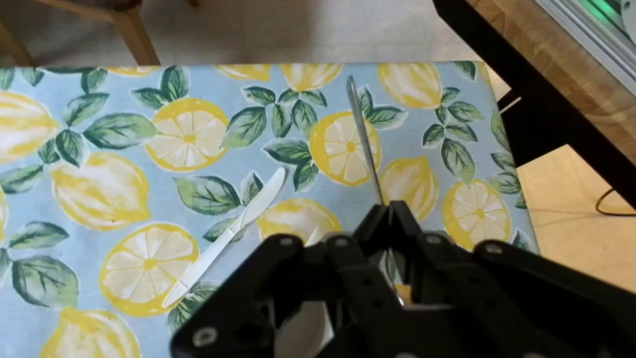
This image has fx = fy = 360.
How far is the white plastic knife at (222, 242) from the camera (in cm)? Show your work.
Physical size ≈ 15.2 cm
Edges: (164, 307), (284, 175)
Size in the image = sqrt((284 - 164)^2 + (307 - 175)^2) = 178 px
Distance = focal length * physical size / size in the image = 360 * 15.2 / 178 = 30.7 cm
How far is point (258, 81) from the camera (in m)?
0.375
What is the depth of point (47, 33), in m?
1.124
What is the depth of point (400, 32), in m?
1.394
